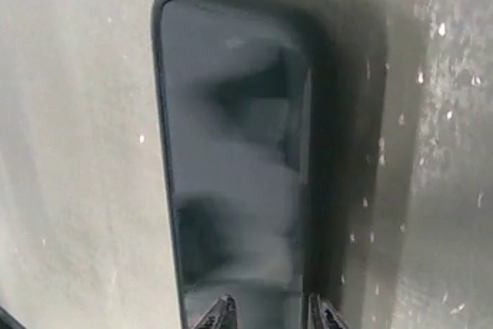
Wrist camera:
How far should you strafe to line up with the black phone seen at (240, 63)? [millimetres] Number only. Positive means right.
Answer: -8
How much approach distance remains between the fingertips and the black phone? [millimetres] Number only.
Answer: 50
